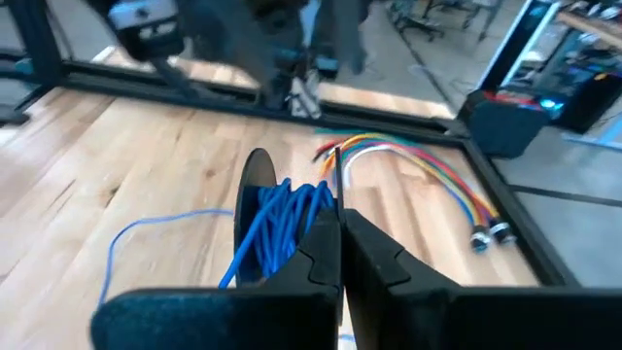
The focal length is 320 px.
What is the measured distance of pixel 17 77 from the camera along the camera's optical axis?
51.2 cm

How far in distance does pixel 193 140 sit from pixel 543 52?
3.548 m

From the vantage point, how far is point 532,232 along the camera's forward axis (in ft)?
1.426

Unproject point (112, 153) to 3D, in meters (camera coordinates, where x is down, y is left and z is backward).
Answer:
(-0.026, 0.274, -0.429)

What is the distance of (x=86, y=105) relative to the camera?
497mm

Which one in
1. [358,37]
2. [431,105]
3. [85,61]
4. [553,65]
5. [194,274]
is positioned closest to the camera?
[358,37]

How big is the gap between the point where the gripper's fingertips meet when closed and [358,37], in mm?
92

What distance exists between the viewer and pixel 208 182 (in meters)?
0.421

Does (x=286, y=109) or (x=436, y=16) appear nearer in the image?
(x=286, y=109)

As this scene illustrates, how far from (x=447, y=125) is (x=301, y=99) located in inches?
11.76

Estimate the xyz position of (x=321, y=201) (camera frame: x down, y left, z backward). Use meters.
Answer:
(0.012, -0.004, -0.123)

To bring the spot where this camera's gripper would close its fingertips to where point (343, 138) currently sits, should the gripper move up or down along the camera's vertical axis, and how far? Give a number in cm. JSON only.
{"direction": "up", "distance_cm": 7.7}

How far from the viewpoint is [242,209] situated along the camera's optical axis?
0.125 meters

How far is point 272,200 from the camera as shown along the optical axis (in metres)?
0.131

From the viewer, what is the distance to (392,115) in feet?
2.031

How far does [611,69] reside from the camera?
94.95 inches

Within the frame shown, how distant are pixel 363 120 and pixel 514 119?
1.856 m

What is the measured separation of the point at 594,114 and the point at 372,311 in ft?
11.392

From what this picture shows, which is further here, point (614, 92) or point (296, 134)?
point (614, 92)

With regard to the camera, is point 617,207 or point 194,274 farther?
point 617,207

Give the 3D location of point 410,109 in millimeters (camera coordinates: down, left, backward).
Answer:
(-138, -222, -688)

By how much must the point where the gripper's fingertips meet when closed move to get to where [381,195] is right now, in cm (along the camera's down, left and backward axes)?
(1.7, -9.6, -35.6)

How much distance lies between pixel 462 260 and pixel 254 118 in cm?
39.4

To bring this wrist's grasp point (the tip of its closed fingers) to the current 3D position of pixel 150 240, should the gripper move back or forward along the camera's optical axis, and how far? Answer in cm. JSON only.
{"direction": "forward", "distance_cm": 23.1}

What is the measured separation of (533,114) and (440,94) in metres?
0.966

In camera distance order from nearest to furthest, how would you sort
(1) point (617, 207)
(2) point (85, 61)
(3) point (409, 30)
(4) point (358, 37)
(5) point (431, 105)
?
(4) point (358, 37) → (2) point (85, 61) → (5) point (431, 105) → (1) point (617, 207) → (3) point (409, 30)

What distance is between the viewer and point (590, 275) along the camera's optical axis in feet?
4.932
